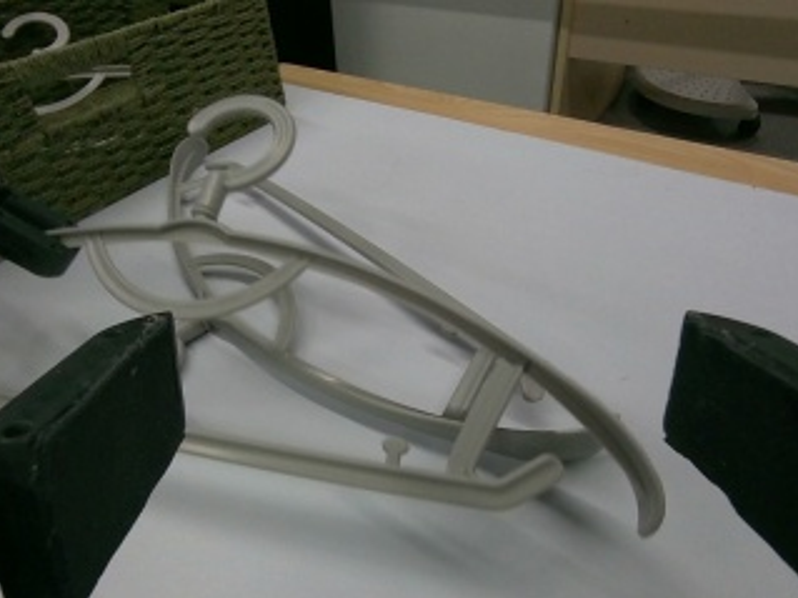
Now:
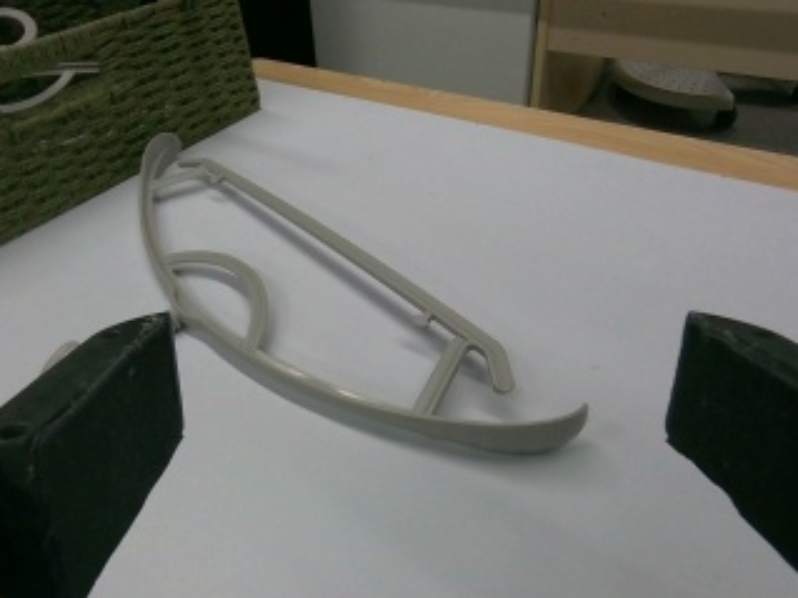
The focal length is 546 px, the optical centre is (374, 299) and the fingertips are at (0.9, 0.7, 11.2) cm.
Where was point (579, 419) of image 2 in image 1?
[610, 429]
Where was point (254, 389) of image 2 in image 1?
[283, 392]
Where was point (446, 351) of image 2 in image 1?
[475, 358]
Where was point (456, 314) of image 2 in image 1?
[485, 321]
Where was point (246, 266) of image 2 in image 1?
[274, 269]
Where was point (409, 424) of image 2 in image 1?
[436, 430]
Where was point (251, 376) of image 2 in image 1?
[280, 379]
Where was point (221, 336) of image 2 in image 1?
[250, 339]
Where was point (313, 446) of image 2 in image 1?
[342, 451]
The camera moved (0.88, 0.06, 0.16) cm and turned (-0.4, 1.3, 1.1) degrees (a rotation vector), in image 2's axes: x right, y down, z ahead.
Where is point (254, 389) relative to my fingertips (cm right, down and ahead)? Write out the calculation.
In image 1: (283, 392)
Lens distortion: small
Corrected for the turn = (283, 392) rotated by (0.4, -1.3, -1.1) degrees = (272, 390)
Parallax in x = 272 - 254 = 18 px
Pixels from centre = 272 - 374 = -102 px
Depth = (focal length · move right - pixels from centre · move ahead) / parallax = (546 · 0.88 - (-102) · 0.16) / 18 = (480.48 - (-16.32)) / 18 = 496.8 / 18 = 27.6 cm
Right of the camera = (x - centre x) · depth / focal length = (254 - 374) · 27.6 / 546 = -6.1 cm
Down from the camera = (y - centre y) · depth / focal length = (389 - 299) · 27.6 / 546 = 4.5 cm
From the fingertips = (right, down, depth) - fingertips = (-6.1, 4.5, 27.6) - (0.9, 0.7, 11.2) = (-7.0, 3.8, 16.4) cm
Between the fingers? no
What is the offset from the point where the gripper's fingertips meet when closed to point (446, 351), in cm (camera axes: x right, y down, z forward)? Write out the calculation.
In image 1: (475, 358)
Lens distortion: small
Corrected for the turn = (475, 358) rotated by (0.4, -1.3, -1.1) degrees = (463, 352)
Parallax in x = 463 - 446 = 17 px
Pixels from centre = 463 - 374 = 89 px
Depth = (focal length · move right - pixels from centre · move ahead) / parallax = (546 · 0.88 - 89 · 0.16) / 17 = (480.48 - 14.24) / 17 = 466.24 / 17 = 27.4 cm
Right of the camera = (x - centre x) · depth / focal length = (446 - 374) · 27.4 / 546 = 3.6 cm
Down from the camera = (y - centre y) · depth / focal length = (351 - 299) · 27.4 / 546 = 2.6 cm
From the fingertips = (right, down, depth) - fingertips = (3.6, 2.6, 27.4) - (0.9, 0.7, 11.2) = (2.7, 1.9, 16.2) cm
Between the fingers? no
